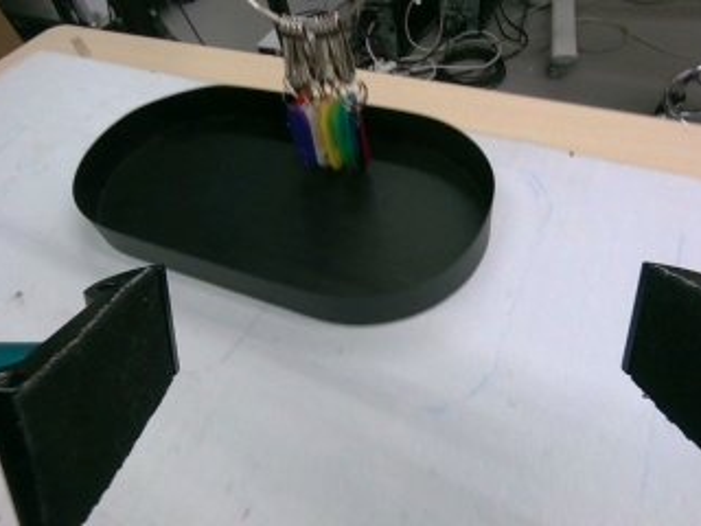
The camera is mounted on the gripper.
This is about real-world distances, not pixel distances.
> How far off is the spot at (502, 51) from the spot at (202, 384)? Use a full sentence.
In the real scene, the spot at (202, 384) and the spot at (502, 51) are separated by 159 centimetres, point to point.
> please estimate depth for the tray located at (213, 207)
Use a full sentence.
In this image, the depth of the tray located at (213, 207) is roughly 34 centimetres.
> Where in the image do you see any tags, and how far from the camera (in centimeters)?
(327, 132), 31 centimetres
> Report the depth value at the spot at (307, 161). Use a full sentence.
From the look of it, the spot at (307, 161) is 33 centimetres from the camera.
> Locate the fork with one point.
This photo doesn't show any fork.
